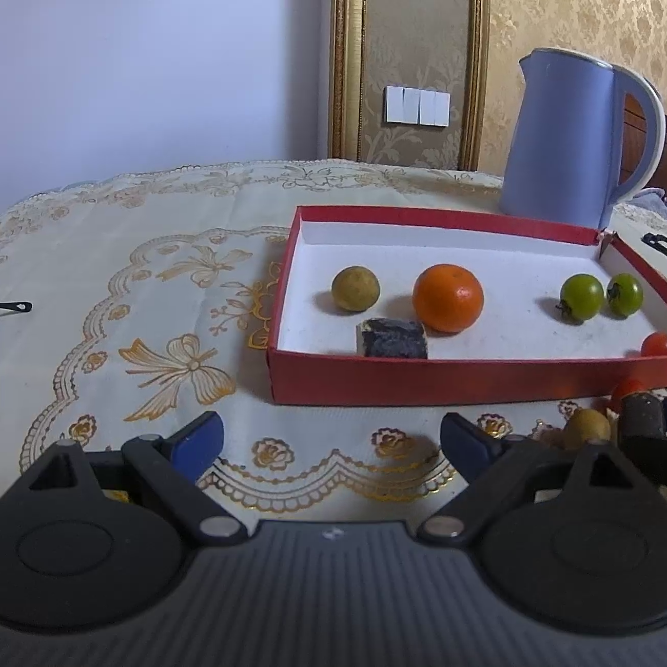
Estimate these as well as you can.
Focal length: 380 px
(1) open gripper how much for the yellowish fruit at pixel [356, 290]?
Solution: Roughly 2.9 cm
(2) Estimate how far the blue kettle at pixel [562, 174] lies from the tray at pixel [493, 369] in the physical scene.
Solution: Roughly 32.4 cm
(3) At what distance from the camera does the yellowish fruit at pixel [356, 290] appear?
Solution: Roughly 22.4 cm
